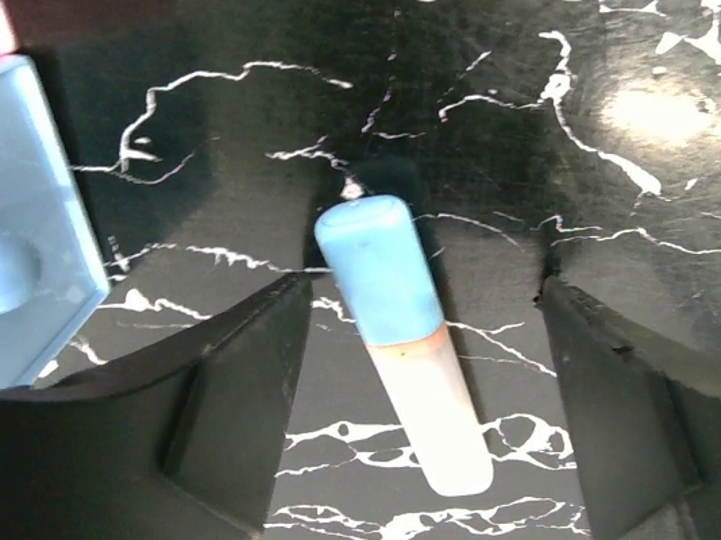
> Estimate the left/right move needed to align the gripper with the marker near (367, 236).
Left: 14 mm
